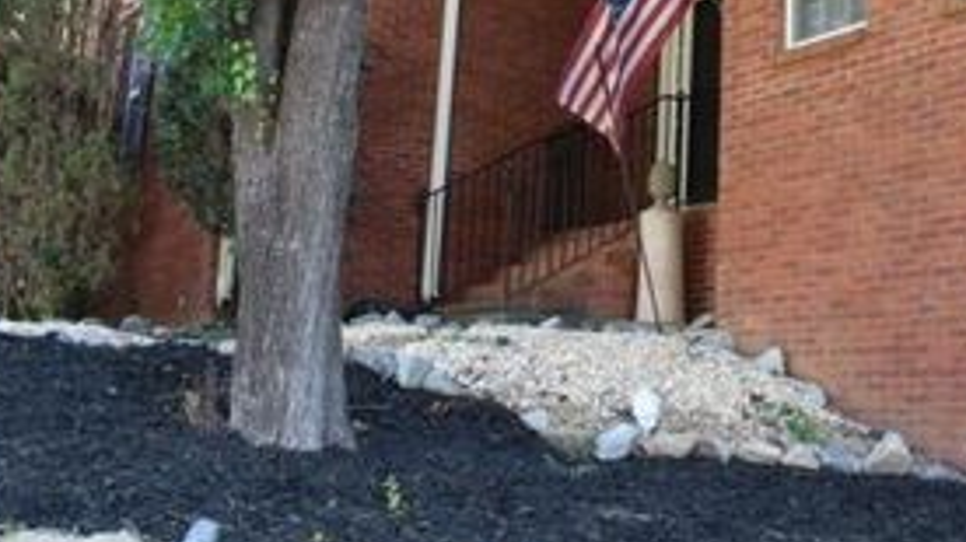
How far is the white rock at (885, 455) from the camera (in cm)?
706.6
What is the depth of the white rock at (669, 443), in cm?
676.6
